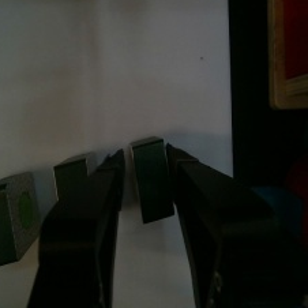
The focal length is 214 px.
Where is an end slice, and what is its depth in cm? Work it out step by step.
Location: (149, 191)
Edge pixels: (136, 182), (168, 177)
Apparent span = sqrt((168 - 136)^2 + (182 - 177)^2) = 32 px
Real span: about 1.9 cm
Distance from the camera = focal length * real span / apparent span = 214 * 1.9 / 32 = 12.7 cm
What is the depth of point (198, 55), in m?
0.166
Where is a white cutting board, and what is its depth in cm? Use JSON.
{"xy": [95, 41], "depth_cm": 16.3}
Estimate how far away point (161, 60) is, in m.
0.165
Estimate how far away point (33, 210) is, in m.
0.154
